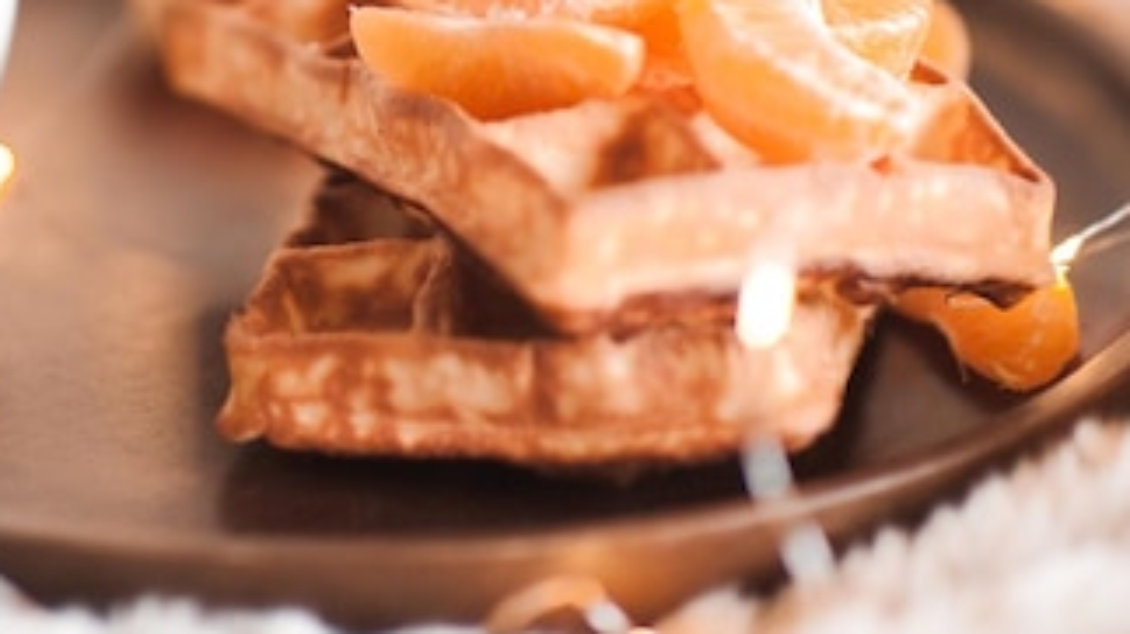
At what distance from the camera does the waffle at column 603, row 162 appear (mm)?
approx. 557 mm
